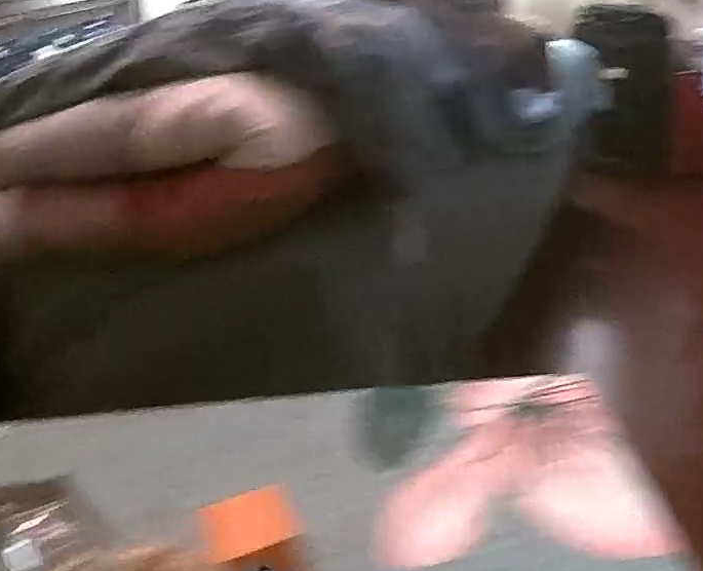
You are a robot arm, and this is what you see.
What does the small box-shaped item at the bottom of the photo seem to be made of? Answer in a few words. Probably cardboard or stiff paper
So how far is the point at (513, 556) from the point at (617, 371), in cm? 114.8 centimeters
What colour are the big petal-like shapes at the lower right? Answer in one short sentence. The petal-like shapes are pink.
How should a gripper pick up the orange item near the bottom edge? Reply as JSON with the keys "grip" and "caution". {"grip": "close gently on two opposite sides", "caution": "avoid squeezing hard, as it may crush, and wait for a sharper view before closing"}
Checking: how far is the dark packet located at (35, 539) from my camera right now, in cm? 24.8 centimeters
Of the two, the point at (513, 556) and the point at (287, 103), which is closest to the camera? the point at (513, 556)
